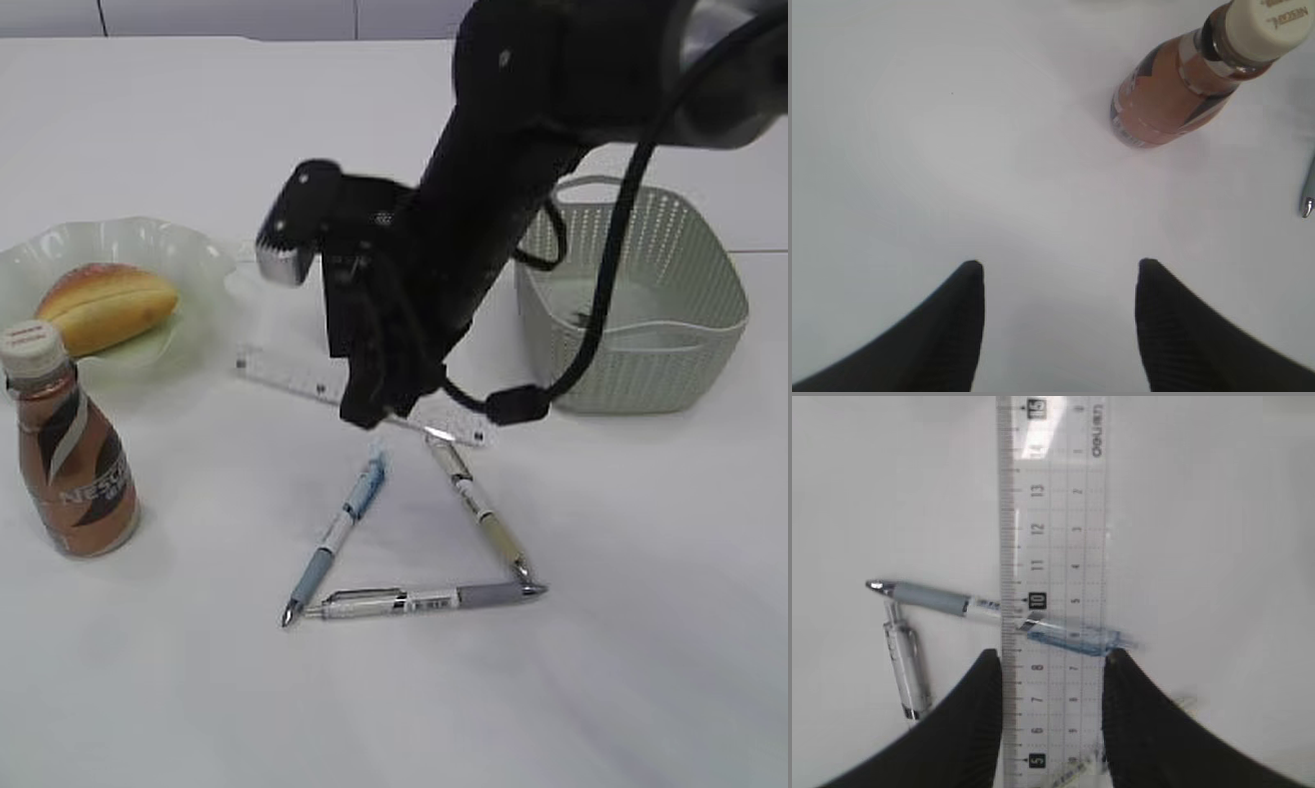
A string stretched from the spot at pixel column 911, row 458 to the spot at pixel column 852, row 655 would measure 114 mm.
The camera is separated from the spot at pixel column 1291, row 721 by 225 mm.
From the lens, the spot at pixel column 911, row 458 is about 224 mm away.
